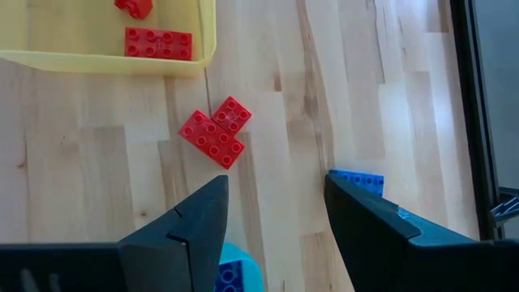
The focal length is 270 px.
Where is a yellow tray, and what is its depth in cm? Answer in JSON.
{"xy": [62, 35], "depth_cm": 25.9}
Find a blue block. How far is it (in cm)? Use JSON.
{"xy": [370, 182], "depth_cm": 31.3}
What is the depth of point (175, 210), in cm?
7.4
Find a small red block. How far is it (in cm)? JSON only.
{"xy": [231, 116], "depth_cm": 28.0}
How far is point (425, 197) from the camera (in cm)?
35.4
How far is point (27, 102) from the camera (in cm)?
25.0
